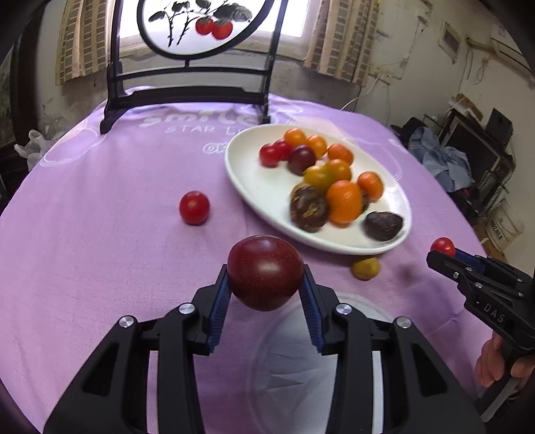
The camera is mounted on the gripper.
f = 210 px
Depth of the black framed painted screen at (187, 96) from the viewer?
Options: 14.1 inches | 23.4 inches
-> 14.1 inches
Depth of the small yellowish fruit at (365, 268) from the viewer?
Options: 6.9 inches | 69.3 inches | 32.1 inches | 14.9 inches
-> 6.9 inches
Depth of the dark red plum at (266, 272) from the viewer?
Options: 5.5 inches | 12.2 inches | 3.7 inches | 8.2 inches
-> 3.7 inches
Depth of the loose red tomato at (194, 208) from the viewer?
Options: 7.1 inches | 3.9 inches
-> 7.1 inches
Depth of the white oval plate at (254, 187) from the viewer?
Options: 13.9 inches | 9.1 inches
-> 9.1 inches
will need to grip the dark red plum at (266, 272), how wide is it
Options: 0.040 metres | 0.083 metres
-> 0.040 metres
